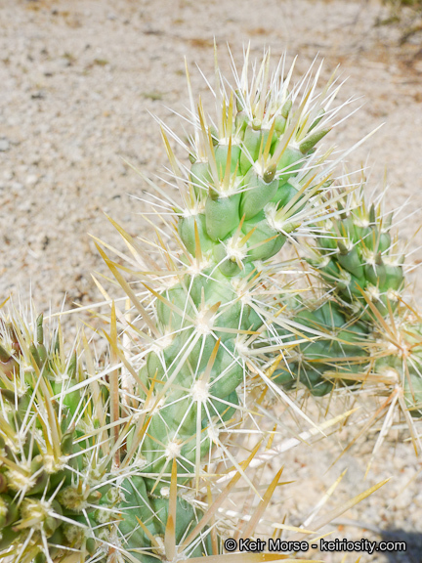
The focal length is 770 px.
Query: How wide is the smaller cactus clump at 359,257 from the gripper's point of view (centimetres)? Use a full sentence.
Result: The physical width of the smaller cactus clump at 359,257 comes out to 3.3 centimetres.
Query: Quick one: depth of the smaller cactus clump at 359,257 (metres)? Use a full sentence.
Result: The estimated depth of the smaller cactus clump at 359,257 from the camera is 0.302 metres.
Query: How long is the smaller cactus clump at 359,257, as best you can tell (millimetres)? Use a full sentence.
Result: The longest side of the smaller cactus clump at 359,257 is approximately 50 millimetres.
